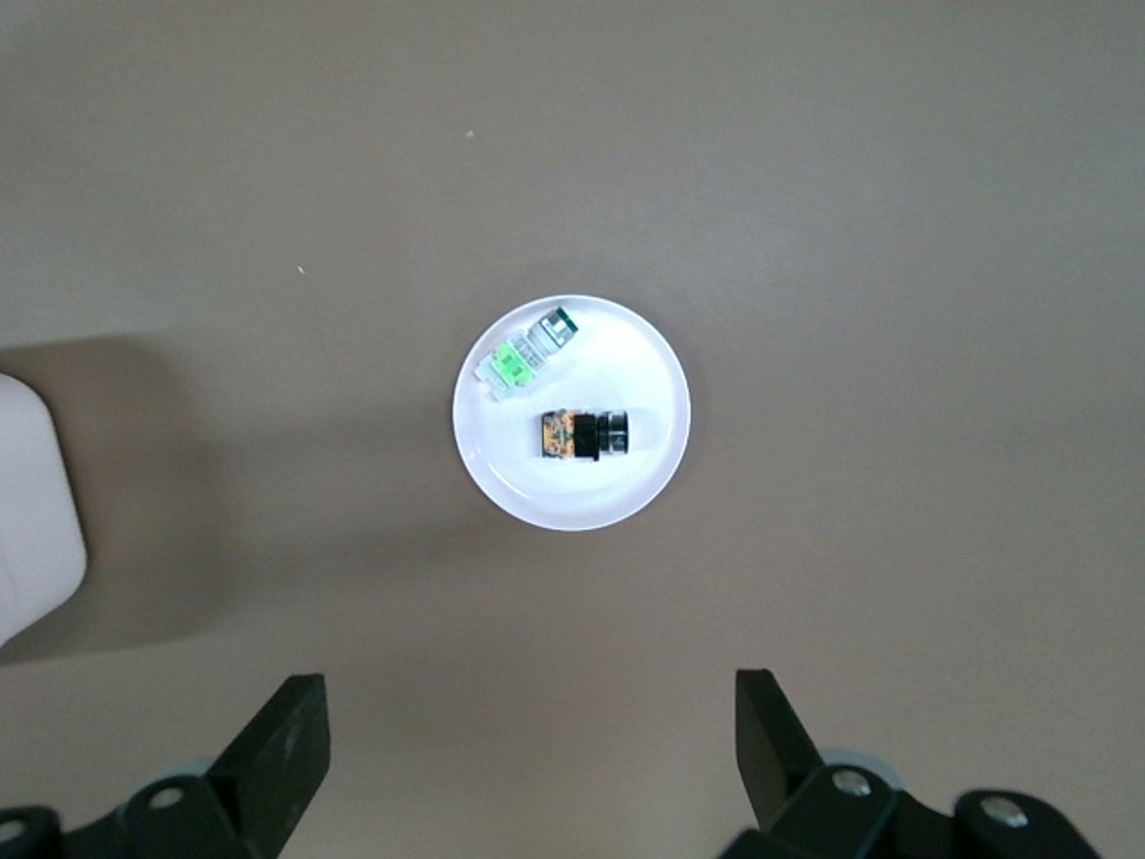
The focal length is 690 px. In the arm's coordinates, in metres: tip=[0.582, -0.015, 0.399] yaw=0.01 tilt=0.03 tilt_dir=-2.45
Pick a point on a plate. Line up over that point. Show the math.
Plate: pixel (618, 365)
Going straight down, the gripper lands at: (567, 446)
Error right in the picture ≈ 0.040 m
Error up in the picture ≈ 0.060 m
Picture right, in the arm's axes = (cos(yaw), sin(yaw)) = (cos(0.01), sin(0.01)) = (1.000, 0.010)
Picture up, in the arm's axes = (-sin(yaw), cos(yaw)) = (-0.010, 1.000)
Move = error right × picture right + error up × picture up = 0.040 × (1.000, 0.010) + 0.060 × (-0.010, 1.000) = (0.039, 0.060) m
Target = tip + move = (0.582, -0.015) + (0.039, 0.060) = (0.621, 0.045) m
Distance to move = √(0.039² + 0.060²) = 0.072 m
Lined up before moving (within 0.02 m)? 0.072 ≥ 0.02, so no
